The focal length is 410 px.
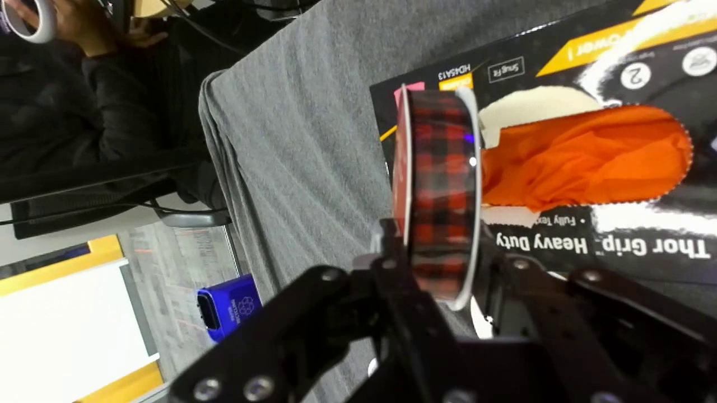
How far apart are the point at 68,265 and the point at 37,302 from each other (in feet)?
1.216

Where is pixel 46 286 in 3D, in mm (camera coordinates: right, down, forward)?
(-2635, 700, 3475)

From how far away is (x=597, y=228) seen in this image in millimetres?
211

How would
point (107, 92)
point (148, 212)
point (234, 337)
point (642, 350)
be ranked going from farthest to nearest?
point (148, 212), point (107, 92), point (642, 350), point (234, 337)

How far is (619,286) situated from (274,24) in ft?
3.386

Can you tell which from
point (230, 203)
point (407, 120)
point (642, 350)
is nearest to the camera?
point (642, 350)

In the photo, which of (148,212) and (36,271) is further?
(36,271)

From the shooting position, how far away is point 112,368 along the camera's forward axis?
3.693 metres

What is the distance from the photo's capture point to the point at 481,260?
0.162 meters

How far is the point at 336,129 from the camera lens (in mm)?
409

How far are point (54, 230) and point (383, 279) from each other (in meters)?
1.256

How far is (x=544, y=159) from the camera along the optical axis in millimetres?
220

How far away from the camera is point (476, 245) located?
0.531 ft

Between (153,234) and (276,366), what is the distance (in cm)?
359.3

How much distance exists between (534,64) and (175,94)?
89.0 cm

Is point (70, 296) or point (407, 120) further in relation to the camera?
point (70, 296)

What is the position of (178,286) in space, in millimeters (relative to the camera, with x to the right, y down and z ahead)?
(-1394, 643, 3188)

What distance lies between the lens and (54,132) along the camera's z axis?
0.896 metres

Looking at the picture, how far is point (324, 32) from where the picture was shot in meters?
0.389

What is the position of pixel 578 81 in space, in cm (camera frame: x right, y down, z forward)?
(10.8, -6.0, 20.1)

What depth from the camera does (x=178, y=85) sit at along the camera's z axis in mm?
917

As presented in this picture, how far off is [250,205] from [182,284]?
2865 millimetres

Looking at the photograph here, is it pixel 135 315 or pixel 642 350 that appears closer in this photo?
pixel 642 350
